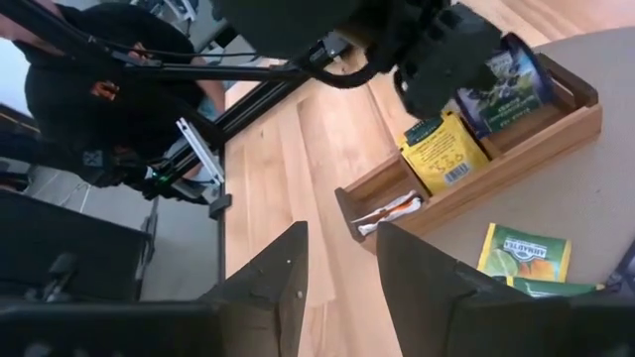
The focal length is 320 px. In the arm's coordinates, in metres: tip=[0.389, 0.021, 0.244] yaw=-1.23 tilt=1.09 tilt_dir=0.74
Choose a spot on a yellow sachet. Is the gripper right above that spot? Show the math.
Yellow sachet: pixel (443, 149)
Where the gripper would land: (501, 334)
Gap right in the image ≈ 0.004 m
Gap up in the image ≈ 0.169 m
Image right, in the arm's axes = (cos(yaw), sin(yaw)) = (cos(-1.23), sin(-1.23)) = (0.334, -0.942)
Image up, in the arm's axes = (-sin(yaw), cos(yaw)) = (0.942, 0.334)
Move = gap right × image right + gap up × image up = 0.004 × (0.334, -0.942) + 0.169 × (0.942, 0.334) = (0.161, 0.053) m
New position = tip + move = (0.389, 0.021) + (0.161, 0.053) = (0.550, 0.074) m
Length of the move = √(0.161² + 0.053²) = 0.169 m
Lined up (within 0.02 m)? 0.169 ≥ 0.02, so no
